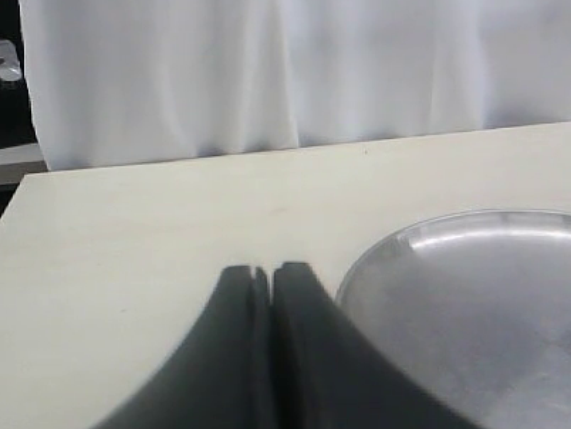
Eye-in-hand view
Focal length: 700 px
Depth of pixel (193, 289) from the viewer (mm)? Roughly 500 mm.
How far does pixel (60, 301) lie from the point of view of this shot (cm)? Estimated at 49.5 cm.
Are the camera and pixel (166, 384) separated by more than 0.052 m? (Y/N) Y
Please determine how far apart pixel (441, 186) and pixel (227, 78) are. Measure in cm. I'd say 21.8 cm.
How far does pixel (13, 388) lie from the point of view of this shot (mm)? Pixel (13, 388) sits about 421 mm away.
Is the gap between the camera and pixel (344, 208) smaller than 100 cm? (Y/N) Y
